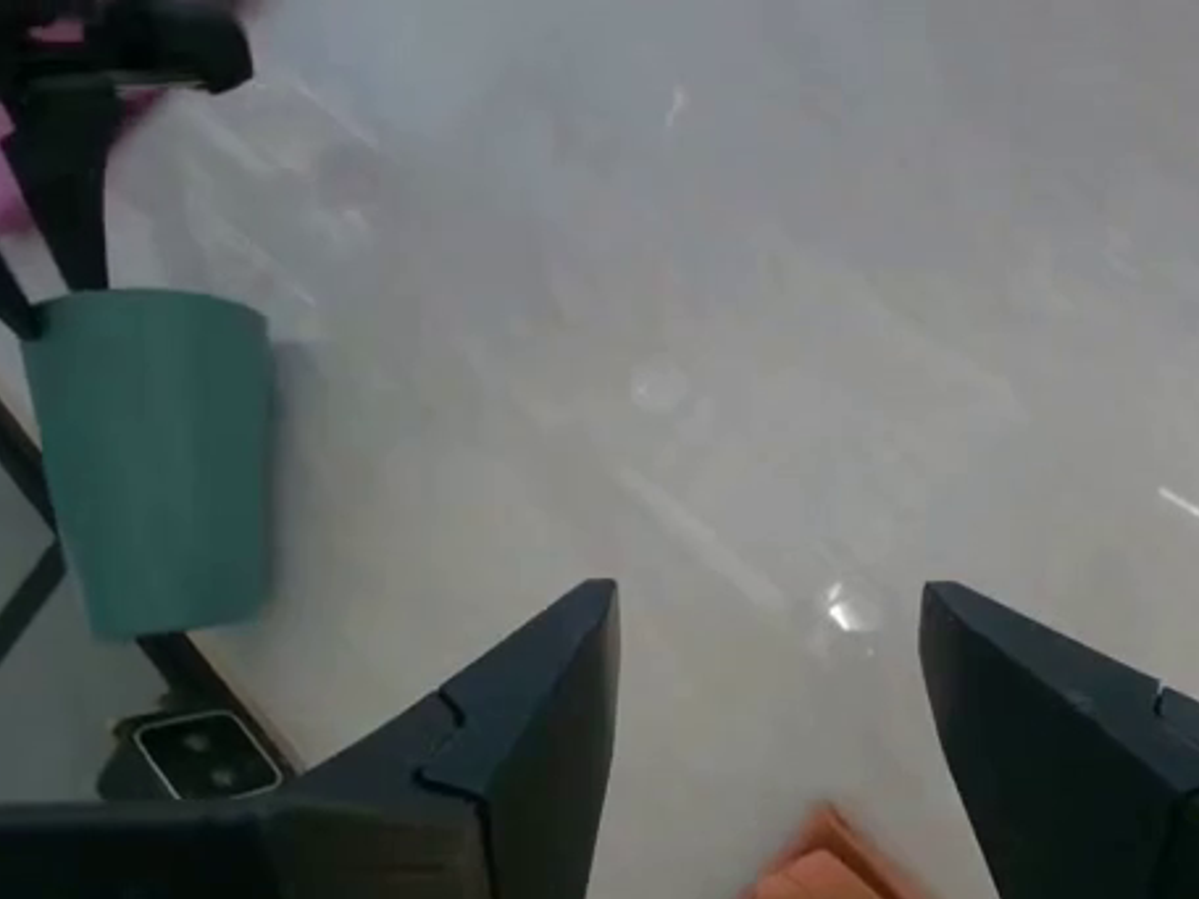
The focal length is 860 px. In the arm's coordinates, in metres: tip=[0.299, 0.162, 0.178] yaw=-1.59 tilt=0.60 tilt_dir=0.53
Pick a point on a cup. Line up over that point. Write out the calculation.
Cup: at (151, 450)
Spot straight below the gripper: (934, 602)
Error right in the picture ≈ -0.278 m
Error up in the picture ≈ 0.055 m
Picture right, in the arm's axes = (cos(yaw), sin(yaw)) = (cos(-1.59), sin(-1.59)) = (-0.019, -1.000)
Picture up, in the arm's axes = (-sin(yaw), cos(yaw)) = (1.000, -0.019)
Move = error right × picture right + error up × picture up = -0.278 × (-0.019, -1.000) + 0.055 × (1.000, -0.019) = (0.060, 0.277) m
Target = tip + move = (0.299, 0.162) + (0.060, 0.277) = (0.359, 0.439) m
Length of the move = √(0.060² + 0.277²) = 0.283 m
Lined up already (within 0.02 m)? 0.283 ≥ 0.02, so no
